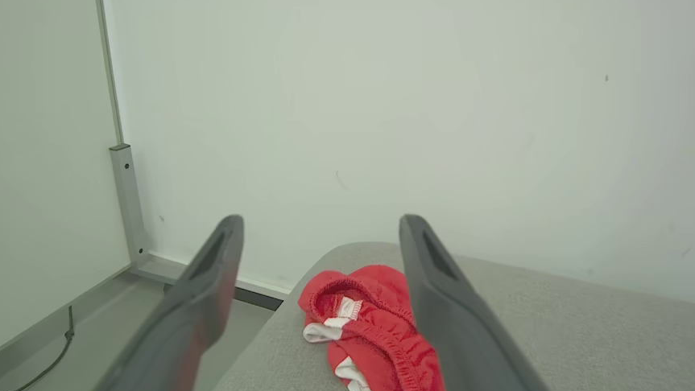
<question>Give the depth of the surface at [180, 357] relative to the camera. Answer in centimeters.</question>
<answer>7cm</answer>
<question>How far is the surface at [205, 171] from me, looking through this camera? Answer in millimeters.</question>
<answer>815mm</answer>
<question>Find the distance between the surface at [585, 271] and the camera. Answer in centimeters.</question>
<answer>65cm</answer>
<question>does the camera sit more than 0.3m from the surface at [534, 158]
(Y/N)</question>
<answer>Y</answer>
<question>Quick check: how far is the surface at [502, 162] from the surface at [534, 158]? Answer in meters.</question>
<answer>0.04m</answer>
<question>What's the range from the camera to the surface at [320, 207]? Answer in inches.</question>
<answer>30in</answer>
